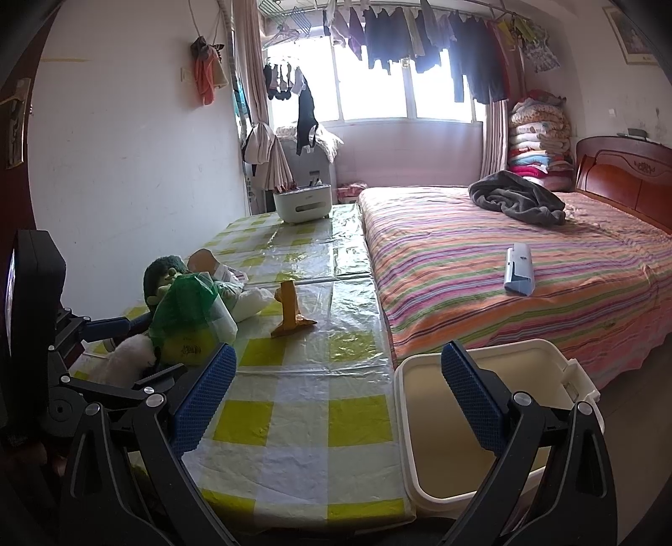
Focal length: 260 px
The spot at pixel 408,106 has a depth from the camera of 90 inches.
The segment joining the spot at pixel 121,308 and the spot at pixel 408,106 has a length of 116 inches.
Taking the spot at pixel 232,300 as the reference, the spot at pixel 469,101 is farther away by 71 inches.
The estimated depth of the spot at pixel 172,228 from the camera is 35 inches.
